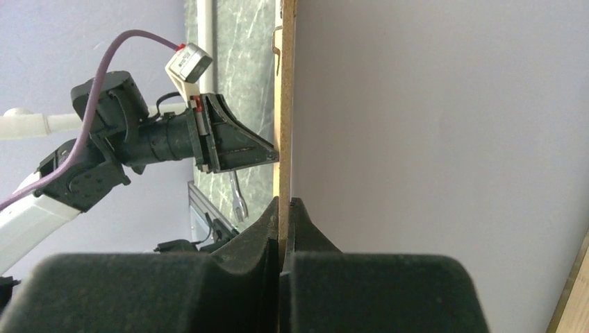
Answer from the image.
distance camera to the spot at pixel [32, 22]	55.9 centimeters
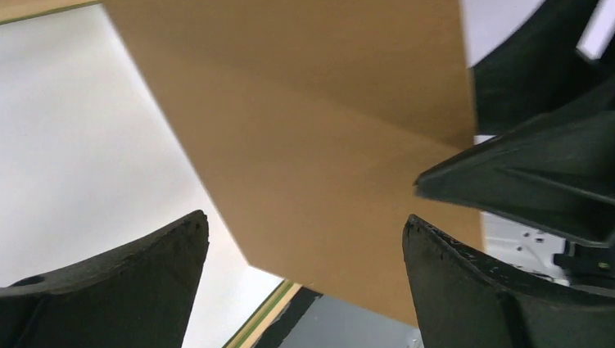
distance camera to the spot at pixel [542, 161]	13.7 centimeters
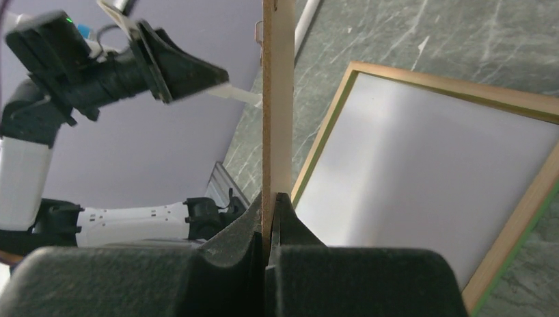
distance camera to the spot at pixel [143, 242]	57.9 centimeters
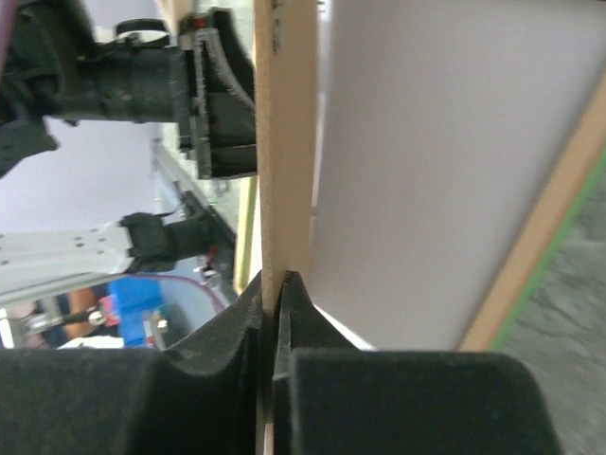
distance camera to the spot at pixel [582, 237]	22.8 centimeters
